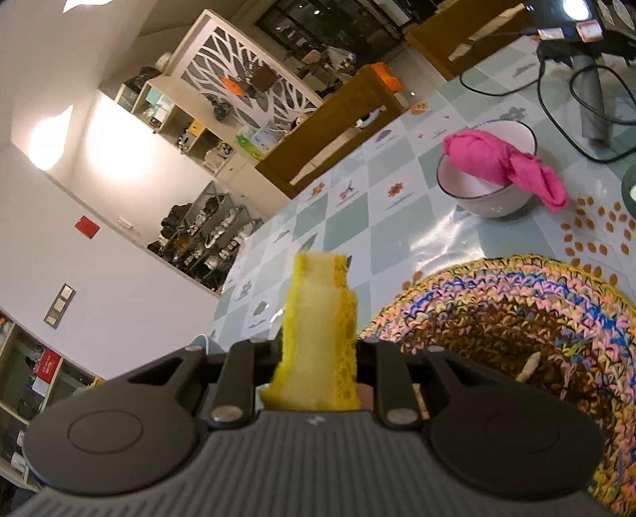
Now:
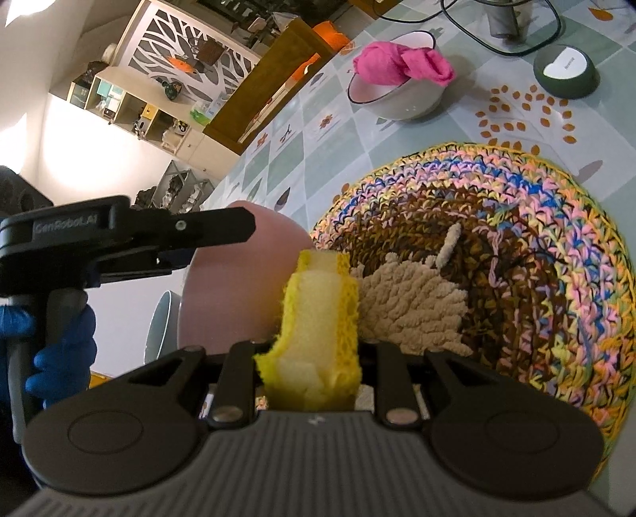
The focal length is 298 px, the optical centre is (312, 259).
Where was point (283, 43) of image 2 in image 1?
[351, 89]
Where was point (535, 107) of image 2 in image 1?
[617, 230]
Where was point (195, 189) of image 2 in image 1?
[230, 213]
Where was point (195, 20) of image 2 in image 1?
[252, 44]
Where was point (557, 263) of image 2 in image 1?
[613, 400]
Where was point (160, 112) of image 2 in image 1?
[206, 131]
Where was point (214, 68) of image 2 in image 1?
[266, 95]
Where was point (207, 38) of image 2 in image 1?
[262, 64]
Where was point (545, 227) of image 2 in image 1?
[611, 364]
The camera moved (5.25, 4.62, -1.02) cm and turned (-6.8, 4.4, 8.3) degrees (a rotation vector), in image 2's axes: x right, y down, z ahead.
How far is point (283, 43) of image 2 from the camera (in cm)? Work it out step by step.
Same point in image 1: (351, 89)
Lens distortion: too large to triangulate
Depth by eye ≈ 58.6 cm
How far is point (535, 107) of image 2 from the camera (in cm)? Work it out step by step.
Same point in image 1: (617, 230)
Lens distortion: too large to triangulate
Depth by eye ≈ 16.6 cm
